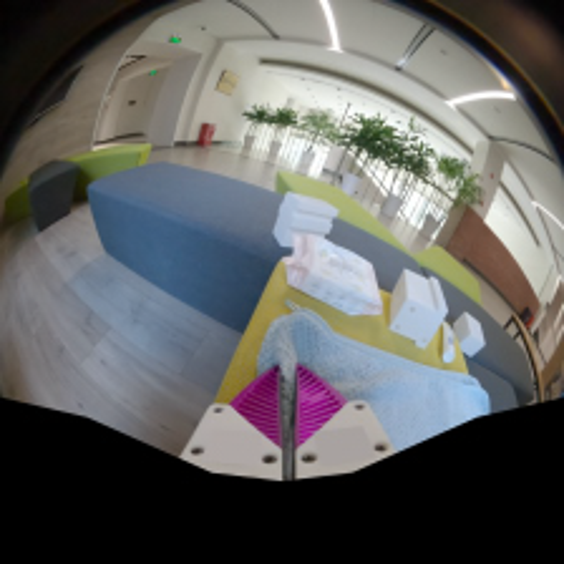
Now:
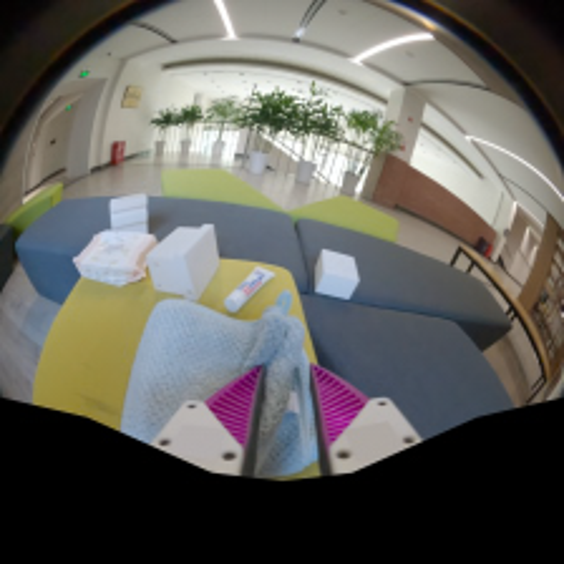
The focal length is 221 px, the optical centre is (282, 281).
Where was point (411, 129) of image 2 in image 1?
[491, 186]
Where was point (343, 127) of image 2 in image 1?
[434, 169]
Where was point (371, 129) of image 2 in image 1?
[457, 178]
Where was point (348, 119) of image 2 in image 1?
[439, 162]
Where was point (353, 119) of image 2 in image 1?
[443, 164]
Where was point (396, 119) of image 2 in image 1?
[480, 173]
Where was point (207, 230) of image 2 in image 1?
[438, 284]
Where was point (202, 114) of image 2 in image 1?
[297, 120]
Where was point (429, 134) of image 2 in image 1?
[503, 192]
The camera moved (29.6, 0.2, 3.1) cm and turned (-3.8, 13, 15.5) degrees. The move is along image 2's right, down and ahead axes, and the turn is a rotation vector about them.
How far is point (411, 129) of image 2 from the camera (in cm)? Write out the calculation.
In image 1: (491, 186)
Lens distortion: too large to triangulate
Estimated depth ≈ 316.4 cm
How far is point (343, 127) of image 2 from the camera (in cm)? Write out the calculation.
In image 1: (434, 169)
Lens distortion: too large to triangulate
Estimated depth ≈ 330.1 cm
